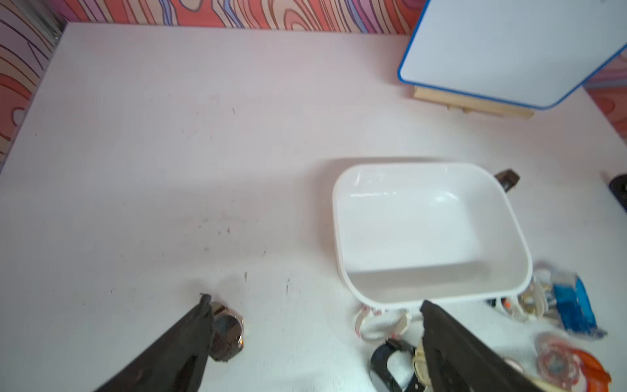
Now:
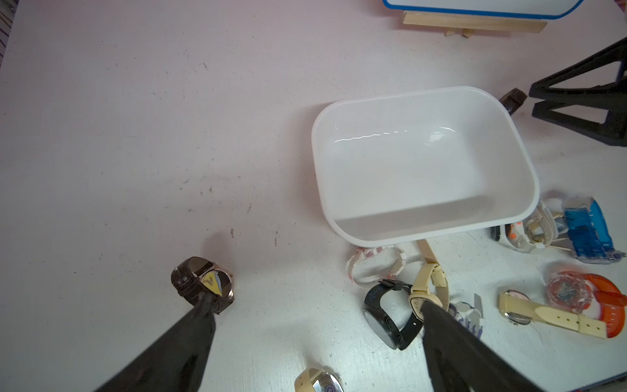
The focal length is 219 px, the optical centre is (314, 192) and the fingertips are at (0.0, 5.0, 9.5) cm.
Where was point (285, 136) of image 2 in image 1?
[303, 185]
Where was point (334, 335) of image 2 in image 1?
[338, 391]
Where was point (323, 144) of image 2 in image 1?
[341, 198]
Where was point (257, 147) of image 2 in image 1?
[276, 193]
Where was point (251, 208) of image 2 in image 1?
[265, 253]
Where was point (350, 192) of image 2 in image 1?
[361, 246]
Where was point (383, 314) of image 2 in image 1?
[390, 376]
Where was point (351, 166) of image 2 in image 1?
[364, 221]
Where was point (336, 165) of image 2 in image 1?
[352, 218]
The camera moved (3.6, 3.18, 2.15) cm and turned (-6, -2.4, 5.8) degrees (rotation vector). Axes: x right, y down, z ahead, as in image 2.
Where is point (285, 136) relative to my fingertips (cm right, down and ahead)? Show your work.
Same point in image 1: (303, 185)
Lens distortion: small, but non-square pixels can throw off triangulation
Depth by eye ≈ 31.8 cm
Right of the camera ≈ -4.2 cm
Down from the camera ≈ -7.7 cm
From the fingertips = (right, down, depth) - fingertips = (-4.2, -7.7, 31.8) - (0.0, 5.0, 9.5) = (-4.2, -12.7, 22.3) cm
Would the fingertips close on that exact spot? no
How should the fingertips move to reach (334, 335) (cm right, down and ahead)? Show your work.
Same point in image 1: (338, 391)
Lens distortion: small
Without the rotation = (338, 391) rotated by (6, 2.4, -5.8) degrees = (362, 350)
Parallax in x = 362 - 334 = 28 px
Pixels from centre = 362 - 314 = 48 px
Depth = (focal length * move right - pixels from centre * move ahead) / parallax = (219 * 3.6 - 48 * 2.15) / 28 = (788.4 - 103.2) / 28 = 685.2 / 28 = 24.5 cm
Right of the camera ≈ 2.3 cm
Down from the camera ≈ 14.9 cm
From the fingertips = (right, down, depth) - fingertips = (2.3, 14.9, 24.5) - (0.0, 5.0, 9.5) = (2.3, 9.9, 15.0) cm
Would the fingertips close on that exact spot? no
